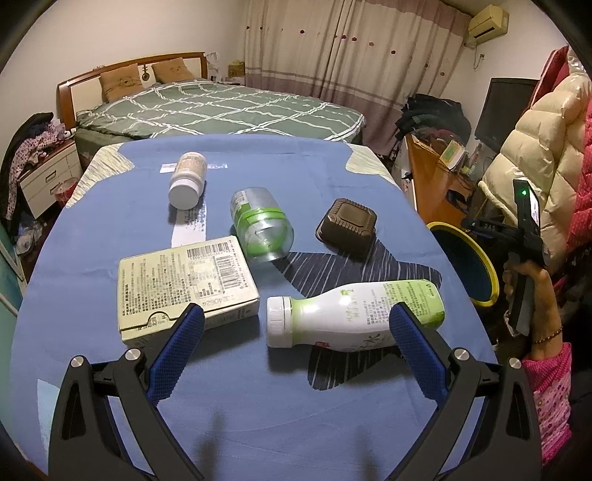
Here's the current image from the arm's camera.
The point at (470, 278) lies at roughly 440 mm from the camera.
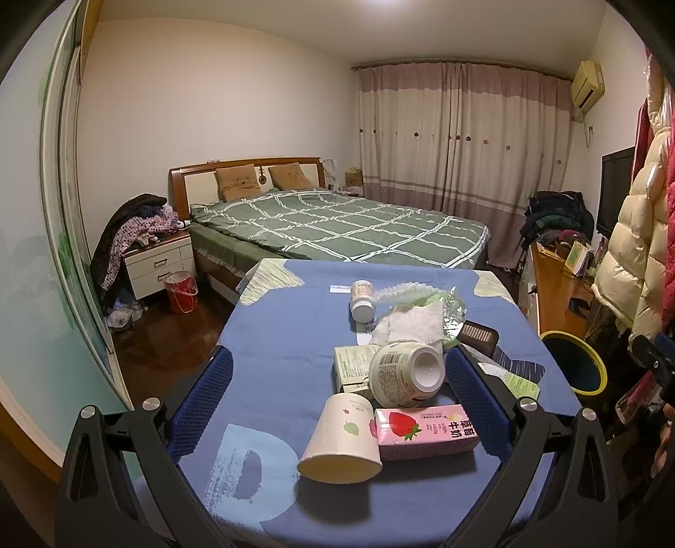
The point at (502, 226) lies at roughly 2488 mm from the camera.
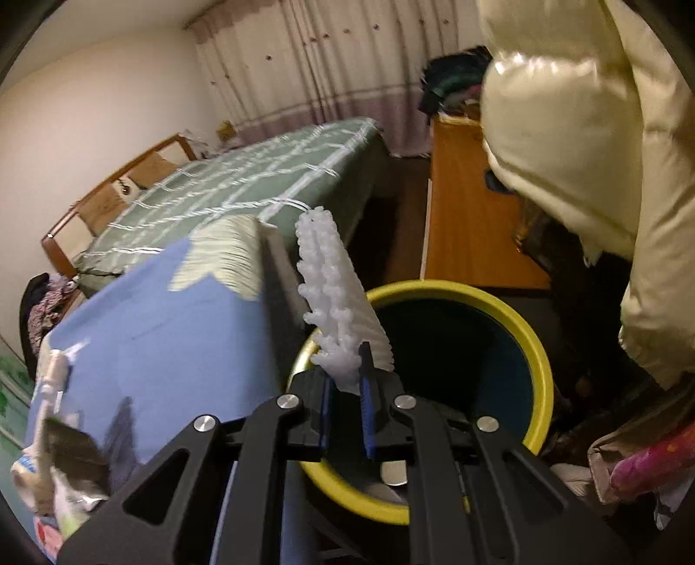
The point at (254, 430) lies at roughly 63 mm from the camera.
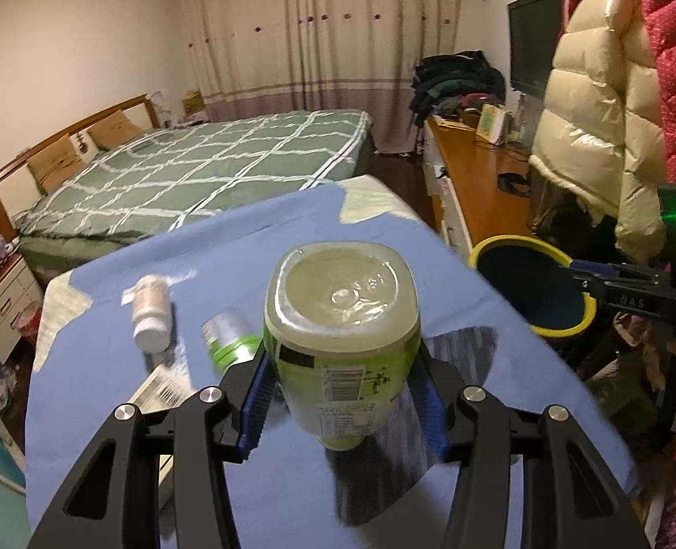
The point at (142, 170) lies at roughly 1430 mm from the camera.
